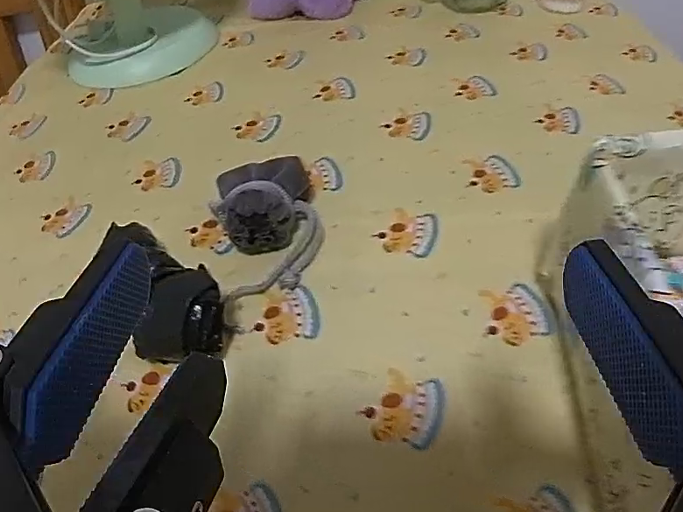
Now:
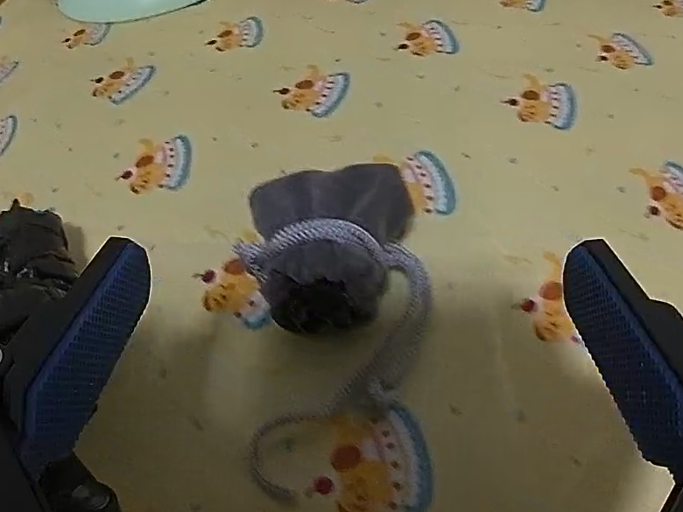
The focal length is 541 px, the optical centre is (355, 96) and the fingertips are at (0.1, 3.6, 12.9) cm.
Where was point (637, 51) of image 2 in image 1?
[487, 86]
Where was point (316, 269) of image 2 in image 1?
[252, 207]
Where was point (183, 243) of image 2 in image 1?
[177, 216]
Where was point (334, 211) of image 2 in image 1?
[263, 177]
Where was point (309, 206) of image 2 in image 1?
[249, 178]
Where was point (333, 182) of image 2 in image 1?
[263, 168]
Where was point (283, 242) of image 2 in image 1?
[233, 194]
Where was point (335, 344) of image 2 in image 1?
[266, 257]
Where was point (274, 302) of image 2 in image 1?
[230, 230]
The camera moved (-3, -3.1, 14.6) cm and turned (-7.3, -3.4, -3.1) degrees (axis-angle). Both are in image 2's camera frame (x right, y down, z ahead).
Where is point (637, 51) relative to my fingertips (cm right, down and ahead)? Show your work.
Same point in image 1: (487, 86)
Lens distortion: too large to triangulate
Estimated depth ≈ 29.5 cm
Right of the camera ≈ 17.1 cm
Down from the camera ≈ -2.7 cm
Offset = (right, down, depth) - fingertips = (17.1, -2.7, 29.5) - (0.1, 3.6, 12.9) = (17.0, -6.3, 16.6) cm
Between the fingers? no
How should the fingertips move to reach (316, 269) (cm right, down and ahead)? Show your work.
Same point in image 1: (252, 207)
Lens distortion: small
Corrected for the turn = (252, 207) rotated by (7.3, 3.4, 3.1) degrees = (283, 131)
Shift in y = 131 - 269 = -138 px
Pixels from centre = 131 - 96 = 35 px
Depth = (focal length * move down - pixels from centre * move ahead) / shift = (541 * (-3.1) - 35 * 14.6) / (-138) = (-1677.1 - 511) / (-138) = -2188.1 / (-138) = 15.9 cm
Right of the camera ≈ -1.2 cm
Down from the camera ≈ 5.3 cm
Offset = (right, down, depth) - fingertips = (-1.2, 5.3, 15.9) - (0.1, 3.6, 12.9) = (-1.3, 1.7, 3.0) cm
Between the fingers? no
